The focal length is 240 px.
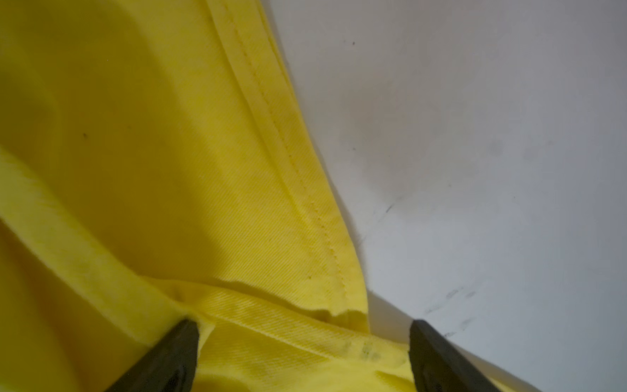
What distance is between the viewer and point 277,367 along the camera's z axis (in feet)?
0.41

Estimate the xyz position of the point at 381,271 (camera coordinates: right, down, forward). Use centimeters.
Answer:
(4.0, 4.2, 14.1)

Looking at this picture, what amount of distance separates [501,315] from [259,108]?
0.20 metres

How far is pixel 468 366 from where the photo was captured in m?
0.07

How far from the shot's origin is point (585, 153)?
0.476 ft

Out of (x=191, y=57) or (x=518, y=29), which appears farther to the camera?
(x=518, y=29)

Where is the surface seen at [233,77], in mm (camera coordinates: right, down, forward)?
(-36, -50, 106)

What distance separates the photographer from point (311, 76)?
11.2 centimetres

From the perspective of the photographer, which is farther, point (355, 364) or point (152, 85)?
point (355, 364)

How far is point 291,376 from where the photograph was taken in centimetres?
12.8

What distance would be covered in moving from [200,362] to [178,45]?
0.470 feet

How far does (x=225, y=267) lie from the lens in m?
0.12

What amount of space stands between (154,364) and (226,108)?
0.09 metres

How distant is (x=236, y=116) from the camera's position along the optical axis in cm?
10.9

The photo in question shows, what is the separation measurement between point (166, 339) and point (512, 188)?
18.4cm

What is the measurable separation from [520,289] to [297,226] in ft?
0.51

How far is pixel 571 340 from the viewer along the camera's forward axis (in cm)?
17.9

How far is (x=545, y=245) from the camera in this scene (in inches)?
6.11

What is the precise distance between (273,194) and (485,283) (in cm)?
14.4

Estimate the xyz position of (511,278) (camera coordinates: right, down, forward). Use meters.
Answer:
(0.127, 0.049, 0.157)

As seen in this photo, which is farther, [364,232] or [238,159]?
[364,232]
